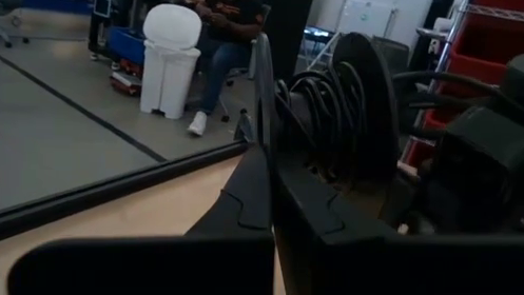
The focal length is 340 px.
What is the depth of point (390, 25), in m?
3.919
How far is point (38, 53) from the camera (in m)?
3.842
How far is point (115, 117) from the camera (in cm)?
264.6
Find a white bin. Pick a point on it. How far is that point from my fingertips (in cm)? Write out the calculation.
Where the fingertips would meet: at (274, 167), depth ≈ 11.0 cm
White bin: at (169, 63), depth ≈ 271.0 cm
Forward = object depth − fingertip depth = 271.0 − 11.0 = 260.0 cm
Right of the fingertips ≈ -59.2 cm
Down from the fingertips ≈ -37.2 cm
Total distance = √(forward² + right² + down²) = √(260.0² + (-59.2)² + (-37.2)²) = 269.2 cm
